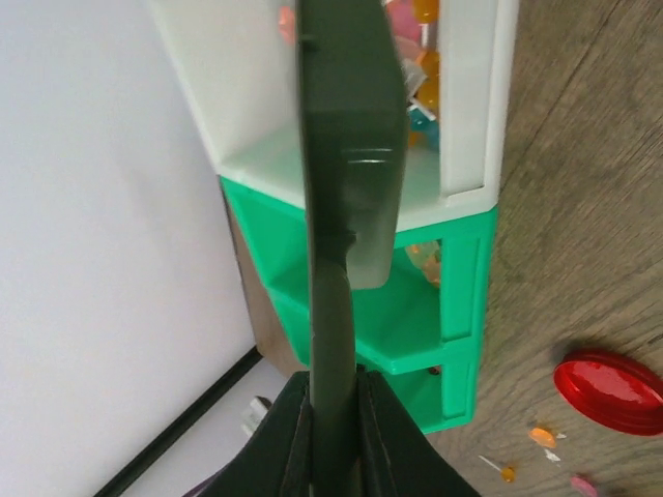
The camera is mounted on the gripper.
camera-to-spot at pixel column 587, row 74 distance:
0.169 meters
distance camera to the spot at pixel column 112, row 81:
0.358 meters
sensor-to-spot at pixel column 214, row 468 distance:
0.832 meters
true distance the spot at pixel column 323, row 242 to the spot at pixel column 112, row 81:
0.356 meters
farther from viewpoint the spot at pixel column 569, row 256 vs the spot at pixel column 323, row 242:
The spot at pixel column 569, row 256
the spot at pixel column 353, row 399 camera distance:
0.076 meters
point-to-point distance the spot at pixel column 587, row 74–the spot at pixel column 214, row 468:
0.918 meters
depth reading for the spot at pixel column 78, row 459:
0.655 meters
